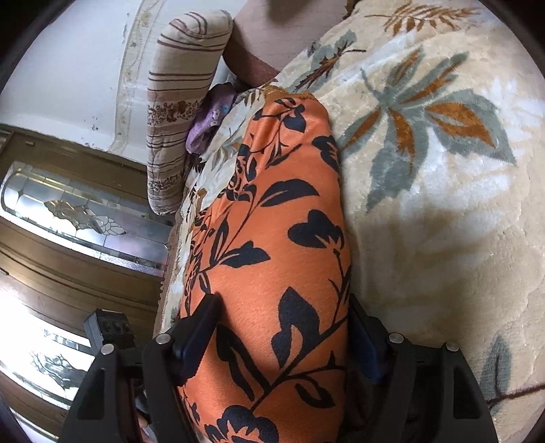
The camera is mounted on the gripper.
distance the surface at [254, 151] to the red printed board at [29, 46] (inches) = not visible
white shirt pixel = can't see any white shirt
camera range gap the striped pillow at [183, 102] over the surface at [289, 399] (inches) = 11.3
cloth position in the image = [273, 238]
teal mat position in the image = not found
